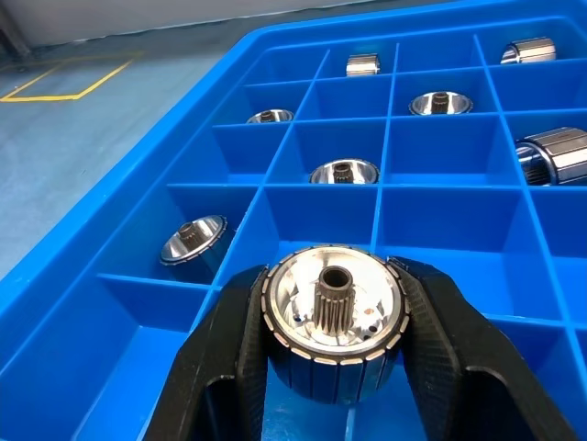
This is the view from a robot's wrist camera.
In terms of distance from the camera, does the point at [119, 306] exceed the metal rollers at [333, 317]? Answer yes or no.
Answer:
yes
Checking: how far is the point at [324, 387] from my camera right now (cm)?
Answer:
roughly 7.8 cm
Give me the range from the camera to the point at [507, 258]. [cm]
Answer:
roughly 14.6 cm
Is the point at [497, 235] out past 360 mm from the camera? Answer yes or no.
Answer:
no
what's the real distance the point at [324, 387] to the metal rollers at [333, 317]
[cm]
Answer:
roughly 1.5 cm
